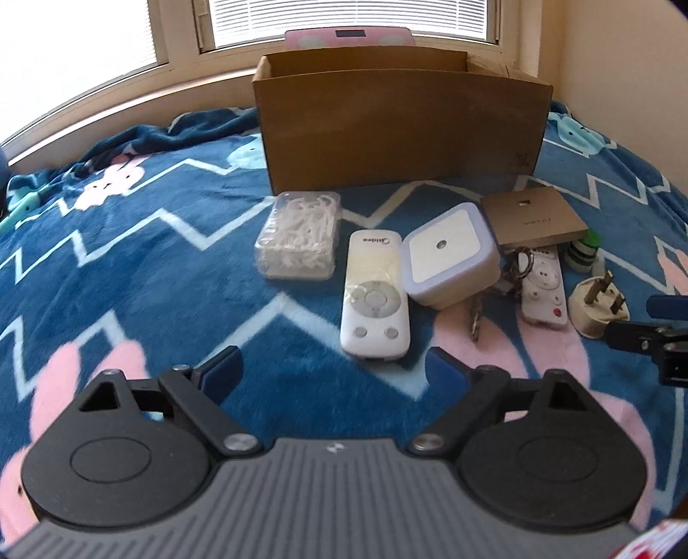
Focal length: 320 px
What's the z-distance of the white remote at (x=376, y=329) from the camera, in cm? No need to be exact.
19 cm
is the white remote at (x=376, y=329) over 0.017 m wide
yes
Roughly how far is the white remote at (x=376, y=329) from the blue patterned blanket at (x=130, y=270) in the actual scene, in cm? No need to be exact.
23 cm
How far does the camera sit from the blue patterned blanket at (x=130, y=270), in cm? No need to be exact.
26 cm
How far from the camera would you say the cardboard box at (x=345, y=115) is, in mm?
276 mm
